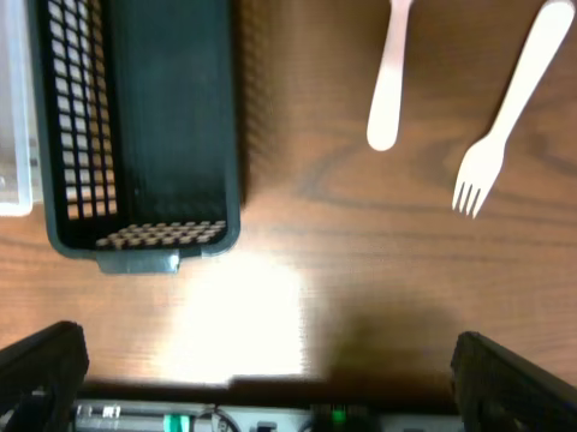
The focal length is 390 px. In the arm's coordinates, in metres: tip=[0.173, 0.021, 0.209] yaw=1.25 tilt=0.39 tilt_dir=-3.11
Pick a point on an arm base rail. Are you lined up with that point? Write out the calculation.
Arm base rail: pixel (247, 413)
Spot straight below the gripper: (305, 239)
Gap right in the picture ≈ -0.044 m
Gap up in the picture ≈ -0.138 m
Picture right, in the arm's axes = (cos(yaw), sin(yaw)) = (cos(1.25), sin(1.25)) = (0.315, 0.949)
Picture up, in the arm's axes = (-sin(yaw), cos(yaw)) = (-0.949, 0.315)
Move = gap right * picture right + gap up * picture up = -0.044 * (0.315, 0.949) + (-0.138) * (-0.949, 0.315) = (0.117, -0.085) m
New position = tip + move = (0.173, 0.021) + (0.117, -0.085) = (0.290, -0.064) m
Distance to move = sqrt(0.117^2 + (-0.085)^2) = 0.145 m
Lined up (within 0.02 m)? 0.145 >= 0.02, so no
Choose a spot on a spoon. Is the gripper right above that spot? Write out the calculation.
Spoon: pixel (390, 72)
Spot straight below the gripper: (305, 239)
Gap right in the picture ≈ 0.062 m
Gap up in the picture ≈ 0.129 m
Picture right, in the arm's axes = (cos(yaw), sin(yaw)) = (cos(1.25), sin(1.25)) = (0.315, 0.949)
Picture up, in the arm's axes = (-sin(yaw), cos(yaw)) = (-0.949, 0.315)
Move = gap right * picture right + gap up * picture up = 0.062 * (0.315, 0.949) + 0.129 * (-0.949, 0.315) = (-0.103, 0.099) m
New position = tip + move = (0.173, 0.021) + (-0.103, 0.099) = (0.070, 0.120) m
Distance to move = sqrt((-0.103)^2 + 0.099^2) = 0.143 m
Lined up (within 0.02 m)? 0.143 >= 0.02, so no
